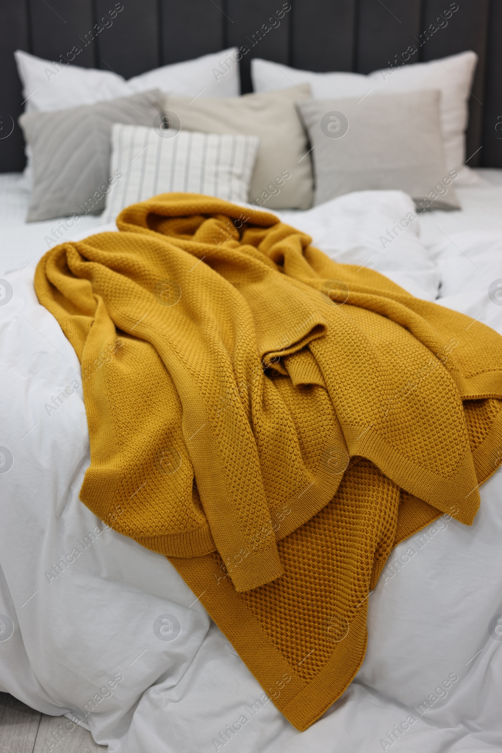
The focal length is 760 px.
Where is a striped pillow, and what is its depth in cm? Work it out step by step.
Position in the image: (177, 165)
Edges: (110, 169), (255, 159)
Apparent size = sqrt((255 - 110)**2 + (169 - 159)**2) = 145 px
Physical size ~ 38.8 cm
Distance = focal length * physical size / apparent size = 760 * 38.8 / 145 = 203.4 cm
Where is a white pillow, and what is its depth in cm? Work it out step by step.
Position in the image: (391, 83)
Edges: (251, 67), (466, 103)
Apparent size = sqrt((466 - 251)**2 + (103 - 67)**2) = 218 px
Physical size ~ 67.5 cm
Distance = focal length * physical size / apparent size = 760 * 67.5 / 218 = 235.3 cm
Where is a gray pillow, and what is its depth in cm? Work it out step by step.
Position in the image: (379, 147)
Edges: (306, 126), (456, 173)
Apparent size = sqrt((456 - 306)**2 + (173 - 126)**2) = 157 px
Physical size ~ 45.4 cm
Distance = focal length * physical size / apparent size = 760 * 45.4 / 157 = 219.8 cm
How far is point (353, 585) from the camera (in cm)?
129.7
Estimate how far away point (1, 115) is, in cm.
246.8
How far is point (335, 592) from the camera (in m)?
1.317
